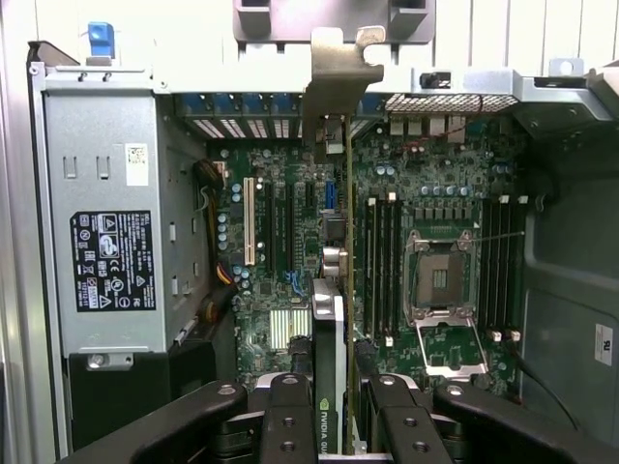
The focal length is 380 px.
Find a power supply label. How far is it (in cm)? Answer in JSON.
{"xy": [112, 261], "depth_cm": 23.9}
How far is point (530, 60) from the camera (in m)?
0.41
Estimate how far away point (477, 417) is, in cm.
9.3
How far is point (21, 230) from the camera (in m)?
0.40
